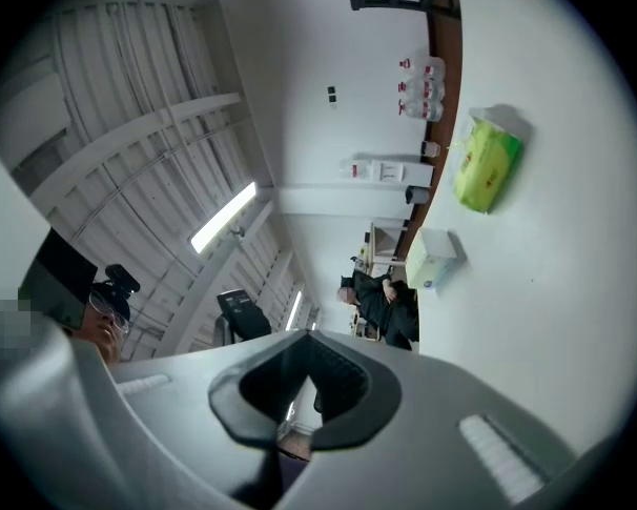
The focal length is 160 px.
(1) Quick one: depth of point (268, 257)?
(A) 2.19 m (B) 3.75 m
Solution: (B)
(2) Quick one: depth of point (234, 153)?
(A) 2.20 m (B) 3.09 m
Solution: (A)
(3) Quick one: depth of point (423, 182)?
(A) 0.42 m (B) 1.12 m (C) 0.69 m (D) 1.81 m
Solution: (D)
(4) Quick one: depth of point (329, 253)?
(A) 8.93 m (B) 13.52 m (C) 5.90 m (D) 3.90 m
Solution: (D)
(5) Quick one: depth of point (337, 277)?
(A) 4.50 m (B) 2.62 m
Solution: (A)
